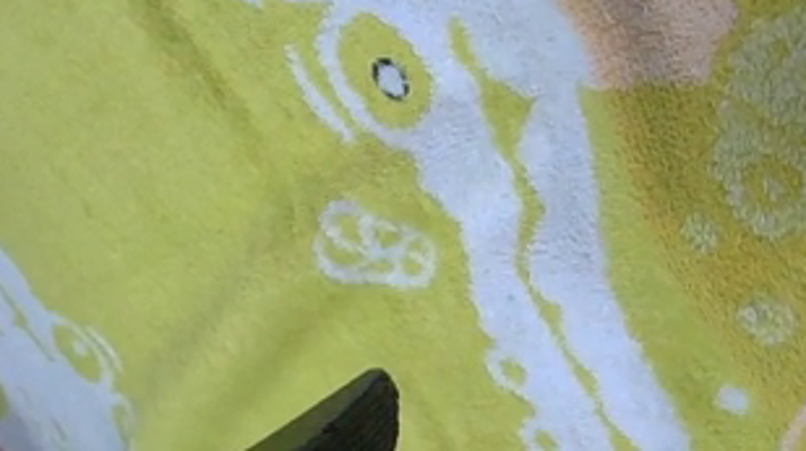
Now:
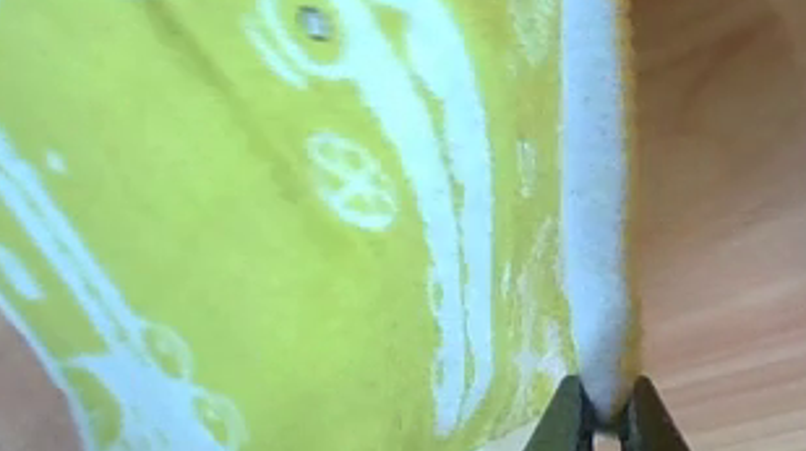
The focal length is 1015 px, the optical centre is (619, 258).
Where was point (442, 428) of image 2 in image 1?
out of view
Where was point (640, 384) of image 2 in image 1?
on the gripper
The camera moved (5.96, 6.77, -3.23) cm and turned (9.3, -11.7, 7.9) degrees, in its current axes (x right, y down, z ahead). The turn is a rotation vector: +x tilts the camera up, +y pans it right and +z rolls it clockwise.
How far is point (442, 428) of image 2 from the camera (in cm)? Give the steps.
Match in image 1: out of view, so can't triangulate
Depth ~ 34.2 cm
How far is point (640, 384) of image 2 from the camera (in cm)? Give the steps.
Match in image 1: it moves with the camera, so can't triangulate
Depth ~ 13.7 cm
